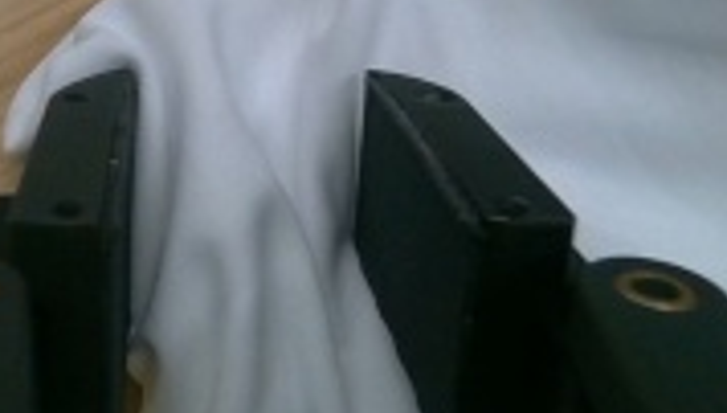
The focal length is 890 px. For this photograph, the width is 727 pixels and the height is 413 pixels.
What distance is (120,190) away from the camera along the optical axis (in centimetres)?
7.7

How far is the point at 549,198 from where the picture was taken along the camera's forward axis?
0.08 m

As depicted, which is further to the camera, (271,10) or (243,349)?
(271,10)

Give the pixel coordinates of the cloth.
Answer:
[614, 75]

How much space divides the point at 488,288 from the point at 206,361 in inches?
1.16

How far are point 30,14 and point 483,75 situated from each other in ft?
0.21

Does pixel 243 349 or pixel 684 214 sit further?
pixel 684 214

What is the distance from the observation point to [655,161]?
118 millimetres

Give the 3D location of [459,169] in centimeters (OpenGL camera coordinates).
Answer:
(0.8, 0.3, -8.1)

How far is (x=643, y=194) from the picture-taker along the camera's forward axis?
0.11 metres

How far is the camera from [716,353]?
70 millimetres

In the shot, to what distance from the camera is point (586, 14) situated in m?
0.13

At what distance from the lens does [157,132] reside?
0.10 m

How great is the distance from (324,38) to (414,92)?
0.02m

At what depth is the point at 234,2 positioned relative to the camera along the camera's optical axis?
4.52 inches

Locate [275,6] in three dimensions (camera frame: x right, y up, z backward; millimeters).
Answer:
(-12, 27, -118)
